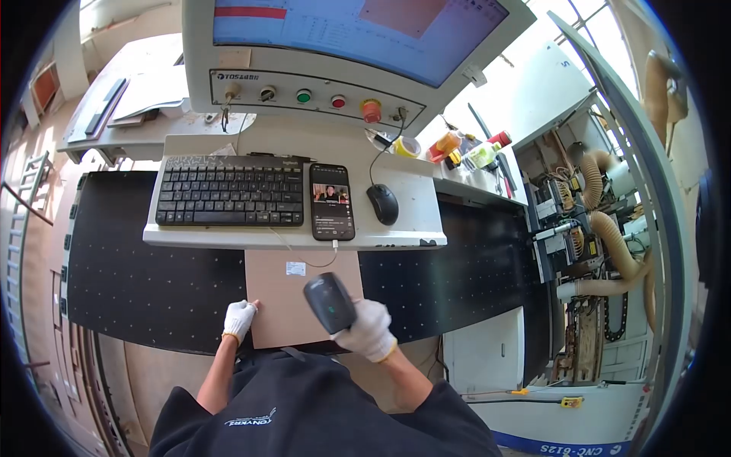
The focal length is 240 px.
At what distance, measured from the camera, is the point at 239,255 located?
641 mm

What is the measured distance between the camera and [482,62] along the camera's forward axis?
0.32 metres

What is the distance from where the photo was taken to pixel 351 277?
75.3 cm

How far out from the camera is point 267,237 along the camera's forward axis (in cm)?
37.7

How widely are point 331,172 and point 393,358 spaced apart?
0.39 meters

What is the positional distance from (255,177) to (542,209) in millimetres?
1616

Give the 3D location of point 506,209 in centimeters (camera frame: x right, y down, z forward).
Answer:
(105.6, -13.4, 140.5)

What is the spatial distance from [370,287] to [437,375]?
4.950 ft

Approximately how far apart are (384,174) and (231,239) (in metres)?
0.36

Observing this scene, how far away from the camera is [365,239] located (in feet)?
1.48

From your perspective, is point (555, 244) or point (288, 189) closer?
point (288, 189)

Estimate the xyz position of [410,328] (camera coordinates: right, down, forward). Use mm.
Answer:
(199, 372, 798)

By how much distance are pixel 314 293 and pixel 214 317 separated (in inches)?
17.20

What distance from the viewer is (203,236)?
1.087 feet

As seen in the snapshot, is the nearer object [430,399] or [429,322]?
[430,399]

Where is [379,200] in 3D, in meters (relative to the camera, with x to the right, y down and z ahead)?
(0.048, -0.058, 0.479)

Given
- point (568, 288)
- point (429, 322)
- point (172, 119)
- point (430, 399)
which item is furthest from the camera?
point (568, 288)

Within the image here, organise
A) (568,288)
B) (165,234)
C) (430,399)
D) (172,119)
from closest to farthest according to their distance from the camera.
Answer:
1. (165,234)
2. (430,399)
3. (172,119)
4. (568,288)

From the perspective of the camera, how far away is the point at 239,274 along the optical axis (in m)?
0.64

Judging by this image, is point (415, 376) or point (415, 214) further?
point (415, 214)

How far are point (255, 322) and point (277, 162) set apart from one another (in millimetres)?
427

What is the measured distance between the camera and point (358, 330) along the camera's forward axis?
372 millimetres

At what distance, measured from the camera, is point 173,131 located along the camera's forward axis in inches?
19.02
